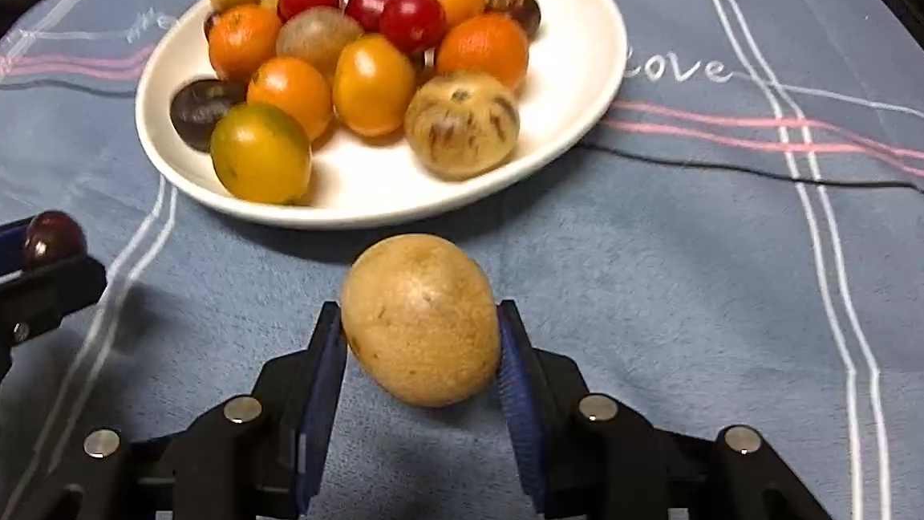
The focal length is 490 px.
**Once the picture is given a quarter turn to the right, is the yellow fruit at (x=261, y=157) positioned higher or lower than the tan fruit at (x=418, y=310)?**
Higher

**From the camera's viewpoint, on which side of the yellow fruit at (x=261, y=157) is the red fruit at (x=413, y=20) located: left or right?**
Right

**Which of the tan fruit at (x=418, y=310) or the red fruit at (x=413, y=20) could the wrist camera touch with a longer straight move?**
The red fruit

